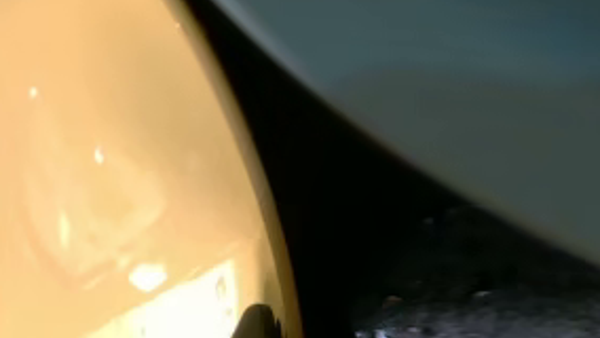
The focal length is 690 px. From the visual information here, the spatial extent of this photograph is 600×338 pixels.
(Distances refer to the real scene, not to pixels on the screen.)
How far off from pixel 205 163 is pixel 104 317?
0.107 ft

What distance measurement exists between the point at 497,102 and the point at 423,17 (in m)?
0.011

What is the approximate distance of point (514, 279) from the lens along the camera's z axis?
0.311ft

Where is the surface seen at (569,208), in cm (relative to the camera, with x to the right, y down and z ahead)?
(2.6, 0.4, 6.8)

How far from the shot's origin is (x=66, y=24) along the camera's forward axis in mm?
90

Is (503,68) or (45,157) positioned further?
(45,157)

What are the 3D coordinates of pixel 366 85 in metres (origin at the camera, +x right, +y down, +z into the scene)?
(0.007, -0.009, 0.069)

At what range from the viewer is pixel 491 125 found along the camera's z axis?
0.230ft

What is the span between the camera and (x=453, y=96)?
0.231 feet

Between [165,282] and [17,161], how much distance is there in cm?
2.8

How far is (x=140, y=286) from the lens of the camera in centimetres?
10.2

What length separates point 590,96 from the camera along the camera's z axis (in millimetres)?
71

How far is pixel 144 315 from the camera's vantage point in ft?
0.340

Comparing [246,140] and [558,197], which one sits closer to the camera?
[558,197]

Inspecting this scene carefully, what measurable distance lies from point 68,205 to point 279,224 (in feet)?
0.106

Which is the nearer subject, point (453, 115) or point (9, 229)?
point (453, 115)

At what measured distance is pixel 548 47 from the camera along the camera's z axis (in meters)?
0.071

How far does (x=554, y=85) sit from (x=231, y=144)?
0.131ft

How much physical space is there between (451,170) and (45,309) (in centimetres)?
7.2

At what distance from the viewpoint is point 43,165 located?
9.9cm

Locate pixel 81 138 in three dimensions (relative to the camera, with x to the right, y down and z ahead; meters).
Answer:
(-0.031, -0.004, 0.096)
